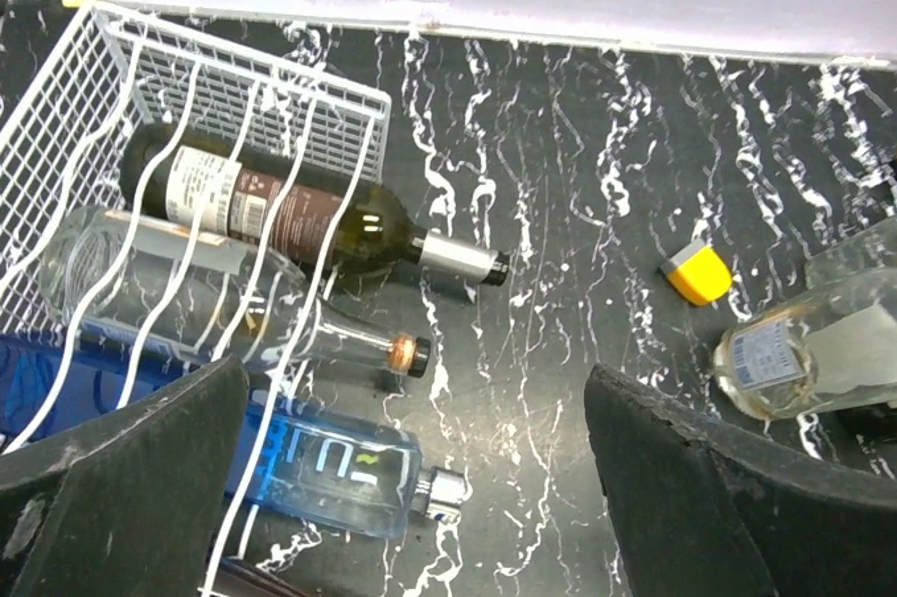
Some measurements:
> If you edit the photo so the bottle at x=378, y=238 and the small yellow block at x=696, y=271 trade places, would the small yellow block at x=696, y=271 then be on the left or right of the bottle at x=378, y=238?
left
> If you average the pixel positions of the small yellow block at x=696, y=271 and the bottle at x=378, y=238, is the result to the right or left of the bottle at x=378, y=238?
right
